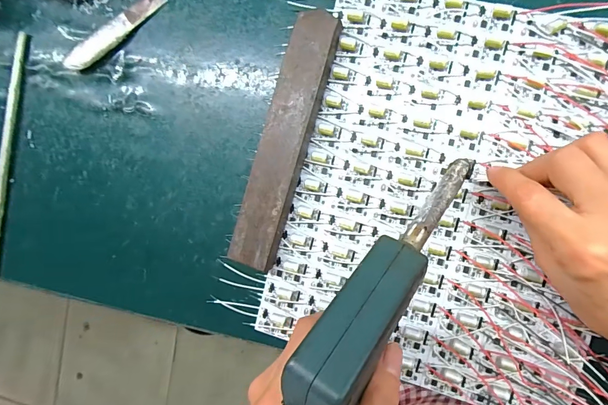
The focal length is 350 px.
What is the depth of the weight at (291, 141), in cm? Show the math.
Endpoints: (322, 11), (248, 266)
Physical size ≈ 20.8 cm
Apparent size = sqrt((322 - 248)^2 + (266 - 11)^2) = 266 px
Depth = focal length * physical size / apparent size = 350 * 20.8 / 266 = 27.4 cm
